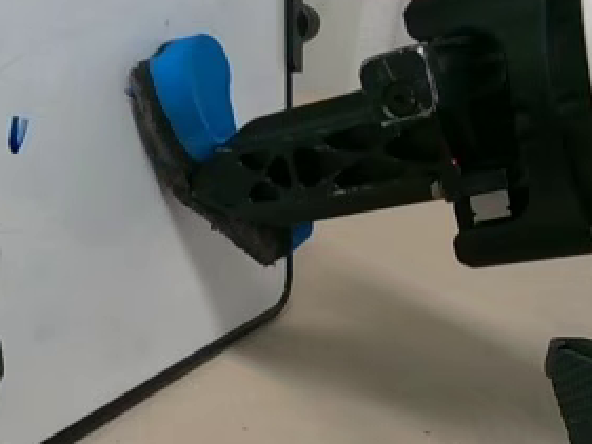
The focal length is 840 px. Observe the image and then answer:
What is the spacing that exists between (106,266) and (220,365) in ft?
0.20

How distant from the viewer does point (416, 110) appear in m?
0.18

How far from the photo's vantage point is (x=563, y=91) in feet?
0.54

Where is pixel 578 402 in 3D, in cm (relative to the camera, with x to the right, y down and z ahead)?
(3.3, 2.1, 10.0)

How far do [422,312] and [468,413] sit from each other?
0.06m

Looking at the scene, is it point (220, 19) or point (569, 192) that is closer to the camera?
point (569, 192)

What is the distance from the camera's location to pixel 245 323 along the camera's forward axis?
0.28 meters

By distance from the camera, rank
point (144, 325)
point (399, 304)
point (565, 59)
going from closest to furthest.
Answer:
point (565, 59) → point (144, 325) → point (399, 304)

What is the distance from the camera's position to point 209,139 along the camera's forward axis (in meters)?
0.22

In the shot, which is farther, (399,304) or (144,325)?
(399,304)

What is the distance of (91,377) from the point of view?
0.21 m

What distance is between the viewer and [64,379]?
0.20m

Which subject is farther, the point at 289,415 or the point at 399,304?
the point at 399,304

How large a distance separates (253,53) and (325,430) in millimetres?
115

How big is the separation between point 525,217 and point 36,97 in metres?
0.11

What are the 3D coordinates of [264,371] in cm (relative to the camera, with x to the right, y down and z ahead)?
(-1.0, 4.7, 25.8)

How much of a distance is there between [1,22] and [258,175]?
69 millimetres

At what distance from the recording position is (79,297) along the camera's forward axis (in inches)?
8.08

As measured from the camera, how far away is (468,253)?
18.7cm

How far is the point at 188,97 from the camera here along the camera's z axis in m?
0.21

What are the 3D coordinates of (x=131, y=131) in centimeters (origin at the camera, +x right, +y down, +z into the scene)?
(-4.3, -2.4, 21.5)

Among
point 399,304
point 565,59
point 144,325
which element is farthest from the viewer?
point 399,304

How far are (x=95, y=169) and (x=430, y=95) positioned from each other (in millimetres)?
83
